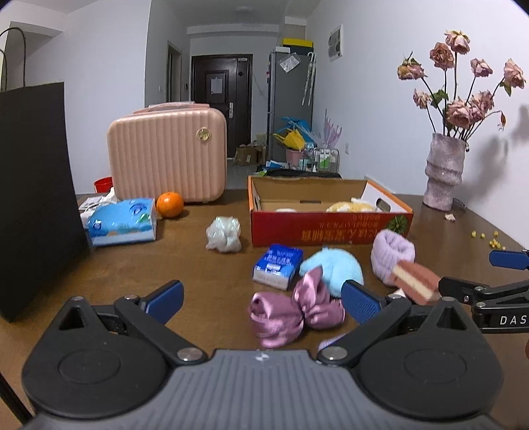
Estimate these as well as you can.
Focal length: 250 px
Looking at the picture, what's the actual width of the blue tissue pack at (x=276, y=269)? (in mm) Use a full sentence.

The breadth of the blue tissue pack at (x=276, y=269) is about 56 millimetres.

Before I pick it up, is the plastic bag at (x=223, y=233) wider than 86 millimetres? Answer yes or no.

no

From the pink case at (x=166, y=147), how far is the orange at (x=169, y=203)? (in mm) Use a full sentence.

Measured point to point, the pink case at (x=166, y=147) and the orange at (x=169, y=203) are 139 millimetres apart.

